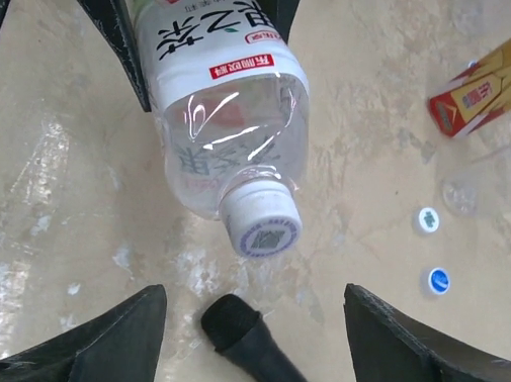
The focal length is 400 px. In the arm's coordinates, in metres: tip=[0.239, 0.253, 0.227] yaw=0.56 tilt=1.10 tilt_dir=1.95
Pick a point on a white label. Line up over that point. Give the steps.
White label: at (199, 43)
Going straight down, the gripper lands at: (172, 312)
Gap right in the picture ≈ -0.022 m (as if seen from straight overhead; perspective puts the point's pixel right of the landing spot)
Gap up in the picture ≈ 0.108 m
Picture right, in the arm's axes = (cos(yaw), sin(yaw)) = (cos(0.56), sin(0.56)) = (0.847, 0.531)
Picture up, in the arm's axes = (-sin(yaw), cos(yaw)) = (-0.531, 0.847)
Move = gap right · picture right + gap up · picture up = -0.022 · (0.847, 0.531) + 0.108 · (-0.531, 0.847) = (-0.076, 0.080) m
Goal = tip + move = (0.239, 0.253) + (-0.076, 0.080) = (0.163, 0.333) m
Length of the move = √((-0.076)² + 0.080²) = 0.110 m
Already lined up (within 0.02 m)? 0.110 ≥ 0.02, so no
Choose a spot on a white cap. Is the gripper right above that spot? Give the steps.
White cap: at (260, 215)
Going straight down, the gripper lands at: (172, 312)
Gap right in the picture ≈ -0.001 m
Gap up in the picture ≈ 0.029 m
Picture right, in the arm's axes = (cos(yaw), sin(yaw)) = (cos(0.56), sin(0.56)) = (0.847, 0.531)
Picture up, in the arm's axes = (-sin(yaw), cos(yaw)) = (-0.531, 0.847)
Move = gap right · picture right + gap up · picture up = -0.001 · (0.847, 0.531) + 0.029 · (-0.531, 0.847) = (-0.016, 0.024) m
Goal = tip + move = (0.239, 0.253) + (-0.016, 0.024) = (0.223, 0.277) m
Length of the move = √((-0.016)² + 0.024²) = 0.029 m
Lined up (within 0.02 m)? 0.029 ≥ 0.02, so no
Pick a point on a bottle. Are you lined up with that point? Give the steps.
Bottle: at (228, 86)
Going straight down, the gripper lands at: (172, 312)
Gap right in the picture ≈ -0.013 m (as if seen from straight overhead; perspective puts the point's pixel right of the landing spot)
Gap up in the picture ≈ 0.083 m
Picture right, in the arm's axes = (cos(yaw), sin(yaw)) = (cos(0.56), sin(0.56)) = (0.847, 0.531)
Picture up, in the arm's axes = (-sin(yaw), cos(yaw)) = (-0.531, 0.847)
Move = gap right · picture right + gap up · picture up = -0.013 · (0.847, 0.531) + 0.083 · (-0.531, 0.847) = (-0.055, 0.063) m
Goal = tip + move = (0.239, 0.253) + (-0.055, 0.063) = (0.184, 0.316) m
Length of the move = √((-0.055)² + 0.063²) = 0.084 m
Lined up (within 0.02 m)? 0.084 ≥ 0.02, so no
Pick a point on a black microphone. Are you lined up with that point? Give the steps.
Black microphone: at (237, 330)
Going straight down, the gripper lands at: (172, 312)
Gap right in the picture ≈ 0.044 m
Gap up in the picture ≈ -0.016 m
Picture right, in the arm's axes = (cos(yaw), sin(yaw)) = (cos(0.56), sin(0.56)) = (0.847, 0.531)
Picture up, in the arm's axes = (-sin(yaw), cos(yaw)) = (-0.531, 0.847)
Move = gap right · picture right + gap up · picture up = 0.044 · (0.847, 0.531) + (-0.016) · (-0.531, 0.847) = (0.046, 0.010) m
Goal = tip + move = (0.239, 0.253) + (0.046, 0.010) = (0.285, 0.263) m
Length of the move = √(0.046² + 0.010²) = 0.047 m
Lined up (within 0.02 m)? 0.047 ≥ 0.02, so no
